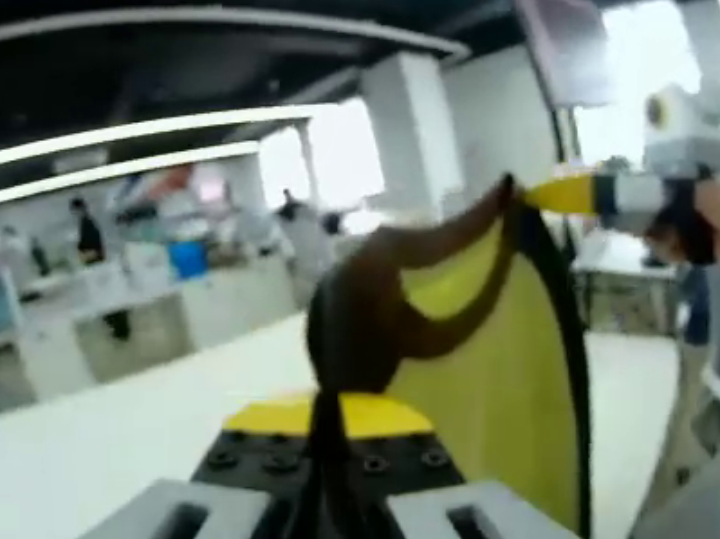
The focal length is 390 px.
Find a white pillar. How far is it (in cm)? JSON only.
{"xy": [403, 89], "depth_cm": 432.1}
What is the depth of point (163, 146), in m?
5.697
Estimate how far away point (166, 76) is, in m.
3.565
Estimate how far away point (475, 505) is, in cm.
5.2
